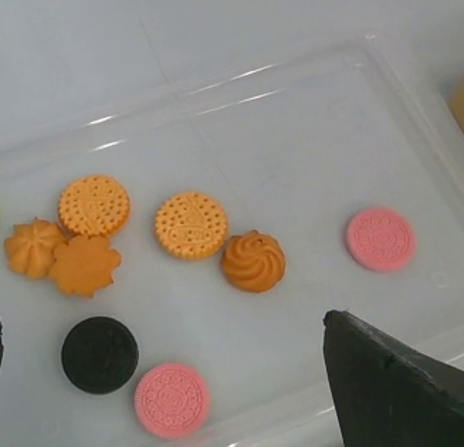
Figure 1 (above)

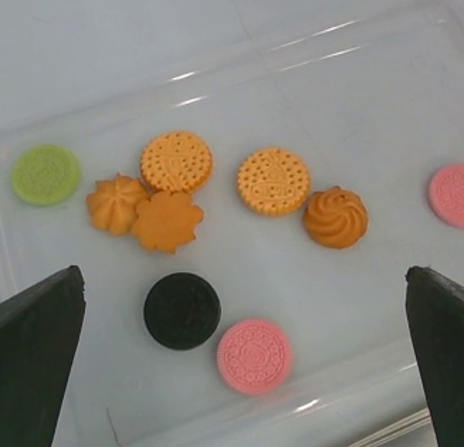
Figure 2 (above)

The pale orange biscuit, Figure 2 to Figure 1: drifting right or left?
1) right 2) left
2
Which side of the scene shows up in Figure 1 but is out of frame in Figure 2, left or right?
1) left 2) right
2
